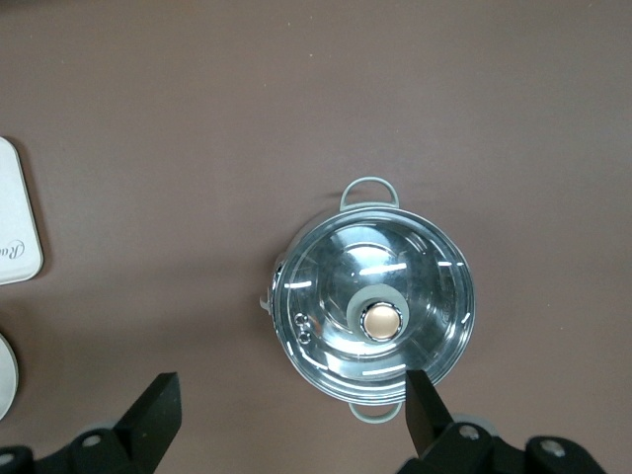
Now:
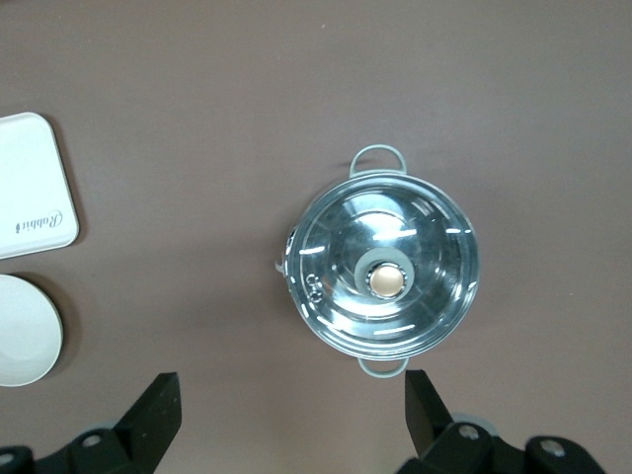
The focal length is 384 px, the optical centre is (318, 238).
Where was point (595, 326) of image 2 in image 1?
[587, 361]
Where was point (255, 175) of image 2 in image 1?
[238, 205]
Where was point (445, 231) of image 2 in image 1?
[437, 265]
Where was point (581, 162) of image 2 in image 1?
[567, 195]
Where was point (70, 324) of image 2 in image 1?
[28, 367]
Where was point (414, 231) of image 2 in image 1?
[404, 265]
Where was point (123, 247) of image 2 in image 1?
[93, 281]
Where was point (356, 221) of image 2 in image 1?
[345, 255]
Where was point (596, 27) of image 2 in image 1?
[577, 66]
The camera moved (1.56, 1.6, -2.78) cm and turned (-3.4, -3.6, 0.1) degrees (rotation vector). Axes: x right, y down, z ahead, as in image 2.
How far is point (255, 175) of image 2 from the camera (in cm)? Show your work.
Match in image 1: (238, 205)
Lens distortion: small
Corrected for the turn = (238, 205) rotated by (3.4, 3.6, -0.1) degrees = (262, 183)
Parallax in y = 183 - 175 = 8 px, too small to triangulate
Estimated depth ~ 60.7 cm
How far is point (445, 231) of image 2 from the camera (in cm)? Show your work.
Match in image 1: (437, 265)
Lens distortion: small
Corrected for the turn = (437, 265) rotated by (3.4, 3.6, -0.1) degrees = (464, 242)
Parallax in x = 464 - 445 = 19 px
Pixels from centre = 464 - 318 = 146 px
Depth = (focal length * move right - pixels from centre * move ahead) / parallax = (384 * 1.56 - 146 * (-2.78)) / 19 = (599.04 - (-405.88)) / 19 = 1004.92 / 19 = 52.9 cm
